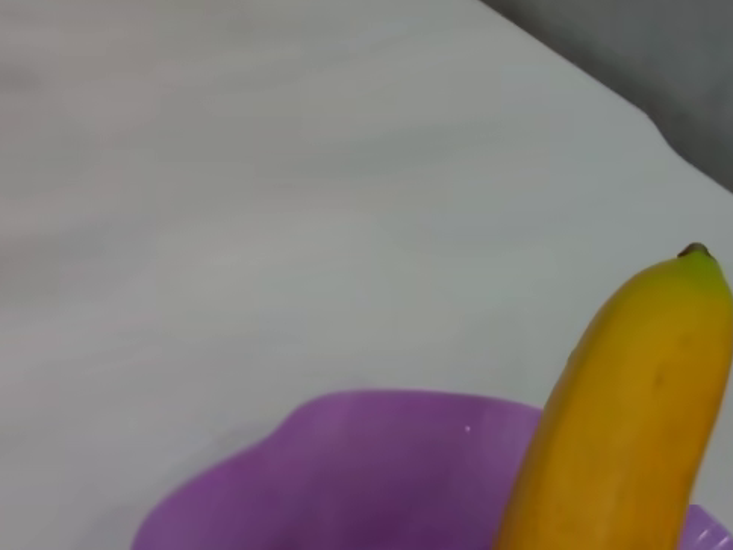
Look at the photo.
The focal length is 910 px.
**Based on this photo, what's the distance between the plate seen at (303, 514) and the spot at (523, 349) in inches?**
Around 7.0 inches, point to point.

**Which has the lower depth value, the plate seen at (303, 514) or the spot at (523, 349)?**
The plate seen at (303, 514), by the look of it.

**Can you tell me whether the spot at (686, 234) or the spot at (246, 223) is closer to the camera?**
The spot at (246, 223) is nearer the lens.

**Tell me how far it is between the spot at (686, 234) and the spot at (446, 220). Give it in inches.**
Around 6.2 inches.

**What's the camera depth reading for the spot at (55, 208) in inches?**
It's roughly 17.3 inches from the lens.

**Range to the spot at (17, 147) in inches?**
I'd say 18.4 inches.

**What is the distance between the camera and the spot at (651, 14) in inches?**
It's 26.5 inches away.

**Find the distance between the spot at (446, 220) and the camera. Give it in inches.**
That's 20.1 inches.

